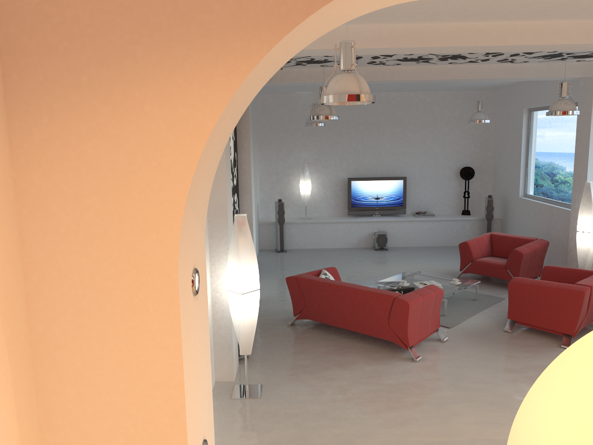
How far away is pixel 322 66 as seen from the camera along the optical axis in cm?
738

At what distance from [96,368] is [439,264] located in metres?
9.05

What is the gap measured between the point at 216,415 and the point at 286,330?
216 cm

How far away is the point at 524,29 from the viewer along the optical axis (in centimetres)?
479

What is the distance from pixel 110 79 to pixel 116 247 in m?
0.52

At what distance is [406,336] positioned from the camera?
5731 mm

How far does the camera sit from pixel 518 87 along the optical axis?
10602 millimetres

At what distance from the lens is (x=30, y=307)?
1.68m

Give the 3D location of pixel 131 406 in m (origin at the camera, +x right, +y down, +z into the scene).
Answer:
(-0.56, 0.62, 1.73)

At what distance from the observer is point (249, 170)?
7.78 metres

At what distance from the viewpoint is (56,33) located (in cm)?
154

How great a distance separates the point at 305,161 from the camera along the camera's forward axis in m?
12.0

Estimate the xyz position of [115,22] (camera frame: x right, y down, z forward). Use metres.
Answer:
(-0.54, -0.60, 1.53)

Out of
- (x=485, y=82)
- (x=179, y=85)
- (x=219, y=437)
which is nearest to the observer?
(x=179, y=85)

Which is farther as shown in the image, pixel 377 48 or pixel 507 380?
pixel 507 380

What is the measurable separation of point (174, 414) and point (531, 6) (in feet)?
13.6

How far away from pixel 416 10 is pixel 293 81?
3.50m

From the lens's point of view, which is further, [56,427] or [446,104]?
[446,104]

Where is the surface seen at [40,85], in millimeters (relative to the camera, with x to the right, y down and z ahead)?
(-780, -417, 1564)

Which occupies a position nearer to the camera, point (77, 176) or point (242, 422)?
point (77, 176)

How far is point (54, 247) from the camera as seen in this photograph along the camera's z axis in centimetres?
164

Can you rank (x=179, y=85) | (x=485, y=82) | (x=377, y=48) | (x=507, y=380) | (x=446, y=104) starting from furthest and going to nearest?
(x=446, y=104) → (x=485, y=82) → (x=507, y=380) → (x=377, y=48) → (x=179, y=85)

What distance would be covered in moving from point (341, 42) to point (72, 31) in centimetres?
222
